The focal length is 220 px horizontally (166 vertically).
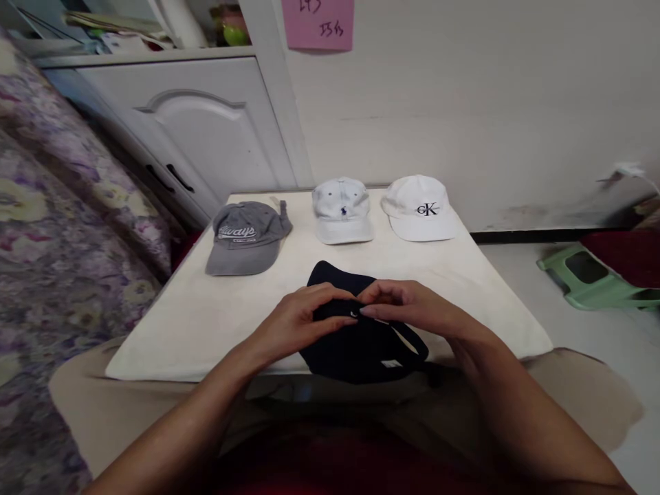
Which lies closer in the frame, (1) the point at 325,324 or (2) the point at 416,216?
(1) the point at 325,324

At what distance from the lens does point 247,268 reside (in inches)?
19.57

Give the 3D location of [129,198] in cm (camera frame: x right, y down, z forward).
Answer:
(-54.2, -17.7, 66.1)

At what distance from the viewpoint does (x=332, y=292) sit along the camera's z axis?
26.0 centimetres

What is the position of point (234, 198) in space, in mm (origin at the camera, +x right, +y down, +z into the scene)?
(-301, -209, 743)

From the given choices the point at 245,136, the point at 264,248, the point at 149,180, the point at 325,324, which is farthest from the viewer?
the point at 149,180

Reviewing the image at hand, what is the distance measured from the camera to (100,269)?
1.934ft

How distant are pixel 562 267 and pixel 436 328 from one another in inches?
42.57

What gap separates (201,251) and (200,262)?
0.041 metres

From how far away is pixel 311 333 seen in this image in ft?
0.785

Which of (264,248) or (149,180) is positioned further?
(149,180)

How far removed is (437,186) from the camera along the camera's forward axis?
20.61 inches

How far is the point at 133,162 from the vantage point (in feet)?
2.546

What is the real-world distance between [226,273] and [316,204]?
0.960 ft

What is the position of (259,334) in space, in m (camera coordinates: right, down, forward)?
(-0.074, 0.123, 0.249)

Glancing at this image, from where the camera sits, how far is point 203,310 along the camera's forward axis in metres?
0.443

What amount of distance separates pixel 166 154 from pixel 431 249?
0.874 metres

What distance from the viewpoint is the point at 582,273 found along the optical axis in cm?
101.3

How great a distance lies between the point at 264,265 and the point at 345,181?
33.3 cm

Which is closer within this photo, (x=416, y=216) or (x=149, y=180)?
(x=416, y=216)

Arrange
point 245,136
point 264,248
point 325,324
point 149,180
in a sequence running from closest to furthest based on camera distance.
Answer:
point 325,324 < point 264,248 < point 245,136 < point 149,180

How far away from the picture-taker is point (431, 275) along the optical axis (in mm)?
442

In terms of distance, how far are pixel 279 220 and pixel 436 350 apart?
46.8cm
